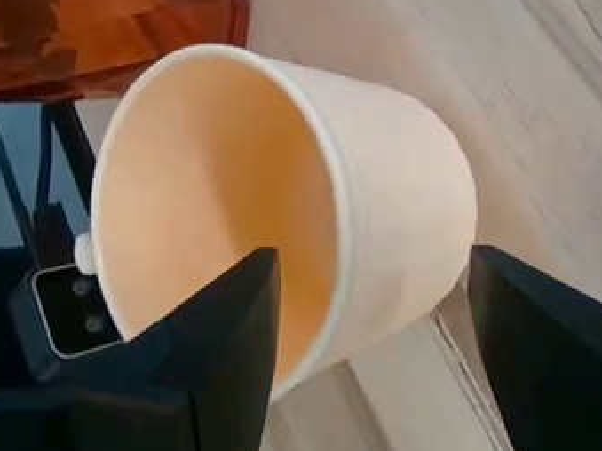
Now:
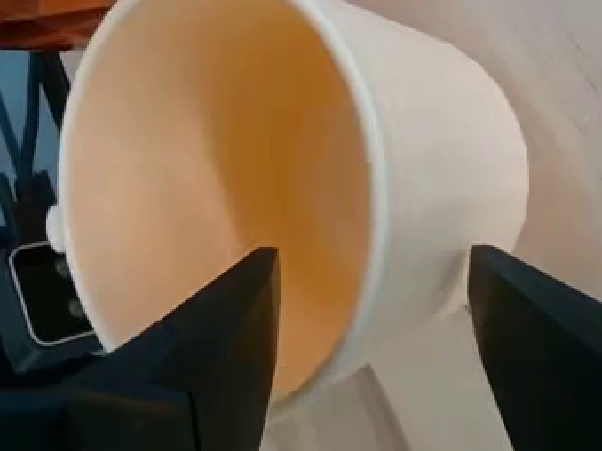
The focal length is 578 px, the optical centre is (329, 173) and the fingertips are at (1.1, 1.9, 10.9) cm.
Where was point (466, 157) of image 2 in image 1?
[418, 189]
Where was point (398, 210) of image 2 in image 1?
[360, 234]
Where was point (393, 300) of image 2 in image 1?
[361, 307]
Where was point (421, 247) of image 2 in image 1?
[383, 264]
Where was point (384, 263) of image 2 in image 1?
[350, 278]
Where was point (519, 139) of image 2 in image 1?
[467, 171]
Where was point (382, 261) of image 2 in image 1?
[348, 276]
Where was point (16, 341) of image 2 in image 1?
[39, 355]
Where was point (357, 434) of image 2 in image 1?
[338, 421]
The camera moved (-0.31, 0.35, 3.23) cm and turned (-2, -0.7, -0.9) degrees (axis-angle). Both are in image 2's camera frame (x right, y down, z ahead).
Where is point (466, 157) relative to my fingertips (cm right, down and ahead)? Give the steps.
Same point in image 1: (418, 189)
Lens distortion: small
Without the rotation = (418, 189) rotated by (2, 0.7, 0.9) degrees = (425, 170)
Disparity in x = 425 - 466 = -41 px
Pixels from centre = 425 - 329 = 96 px
Depth = (focal length · move right - pixels from centre · move ahead) / disparity = (578 · (-0.31) - 96 · 3.23) / (-41) = (-179.18 - 310.08) / (-41) = -489.26 / (-41) = 11.9 cm
Right of the camera = (x - centre x) · depth / focal length = (466 - 329) · 11.9 / 578 = 2.8 cm
Down from the camera = (y - centre y) · depth / focal length = (157 - 173) · 11.9 / 578 = -0.3 cm
Offset = (right, down, depth) - fingertips = (2.8, -0.3, 11.9) - (1.1, 1.9, 10.9) = (1.7, -2.2, 1.0) cm
If I closed now, would that point be between the fingertips? no
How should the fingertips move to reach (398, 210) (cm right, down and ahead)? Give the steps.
Same point in image 1: (360, 234)
Lens distortion: small
Without the rotation = (360, 234) rotated by (2, 0.7, 0.9) degrees = (366, 214)
Disparity in x = 366 - 398 = -32 px
Pixels from centre = 366 - 329 = 37 px
Depth = (focal length · move right - pixels from centre · move ahead) / disparity = (578 · (-0.31) - 37 · 3.23) / (-32) = (-179.18 - 119.51) / (-32) = -298.69 / (-32) = 9.3 cm
Right of the camera = (x - centre x) · depth / focal length = (398 - 329) · 9.3 / 578 = 1.1 cm
Down from the camera = (y - centre y) · depth / focal length = (210 - 173) · 9.3 / 578 = 0.6 cm
Offset = (right, down, depth) - fingertips = (1.1, 0.6, 9.3) - (1.1, 1.9, 10.9) = (0.0, -1.3, -1.6) cm
If I closed now, would that point be between the fingertips? maybe
